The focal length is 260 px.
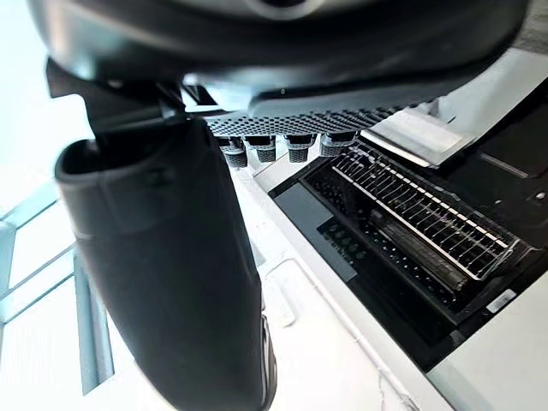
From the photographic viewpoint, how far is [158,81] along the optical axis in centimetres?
4.9

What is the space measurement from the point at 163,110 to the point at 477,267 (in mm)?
654

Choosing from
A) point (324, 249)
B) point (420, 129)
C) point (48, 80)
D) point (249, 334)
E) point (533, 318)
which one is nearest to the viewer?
point (48, 80)

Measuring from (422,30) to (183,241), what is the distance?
0.187 ft

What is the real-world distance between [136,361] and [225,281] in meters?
0.027

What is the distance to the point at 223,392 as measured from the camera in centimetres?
6.7

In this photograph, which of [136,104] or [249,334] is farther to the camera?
[249,334]

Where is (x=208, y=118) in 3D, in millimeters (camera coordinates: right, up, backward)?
(-21, 27, -78)

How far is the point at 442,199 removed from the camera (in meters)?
0.619

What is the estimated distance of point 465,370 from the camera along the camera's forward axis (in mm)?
434

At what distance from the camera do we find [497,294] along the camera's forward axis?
0.486m

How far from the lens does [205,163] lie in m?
0.057

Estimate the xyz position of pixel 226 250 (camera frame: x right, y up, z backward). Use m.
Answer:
(-0.012, -0.010, -0.061)

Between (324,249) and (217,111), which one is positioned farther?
(324,249)

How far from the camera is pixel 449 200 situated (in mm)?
613

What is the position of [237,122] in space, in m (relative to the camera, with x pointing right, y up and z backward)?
(-0.013, 0.028, -0.083)

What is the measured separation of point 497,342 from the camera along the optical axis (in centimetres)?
44.2

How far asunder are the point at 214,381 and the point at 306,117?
76 mm

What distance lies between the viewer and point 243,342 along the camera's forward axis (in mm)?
68

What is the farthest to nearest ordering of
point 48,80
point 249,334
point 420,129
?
point 420,129, point 249,334, point 48,80

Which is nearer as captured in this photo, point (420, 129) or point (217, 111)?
point (217, 111)

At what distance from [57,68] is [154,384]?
71mm

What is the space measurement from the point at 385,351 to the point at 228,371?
0.487 metres
